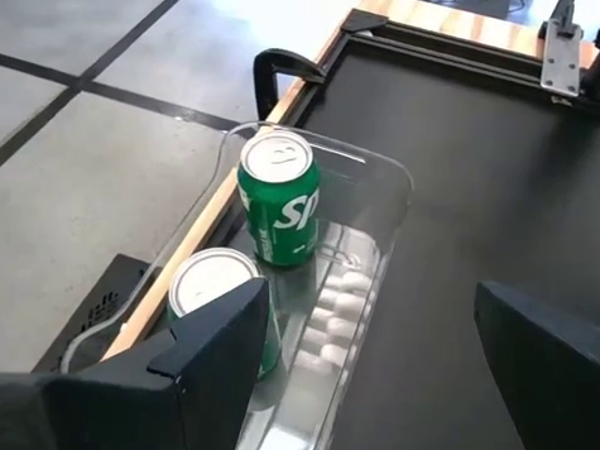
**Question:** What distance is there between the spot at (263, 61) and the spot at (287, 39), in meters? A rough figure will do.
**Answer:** 1.62

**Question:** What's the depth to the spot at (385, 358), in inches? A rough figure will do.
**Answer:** 14

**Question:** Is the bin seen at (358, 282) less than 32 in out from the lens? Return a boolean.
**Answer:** True

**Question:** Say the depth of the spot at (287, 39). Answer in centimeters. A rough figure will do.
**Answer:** 201

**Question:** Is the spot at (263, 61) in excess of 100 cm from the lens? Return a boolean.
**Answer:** False

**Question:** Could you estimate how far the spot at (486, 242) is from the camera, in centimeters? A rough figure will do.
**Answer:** 42

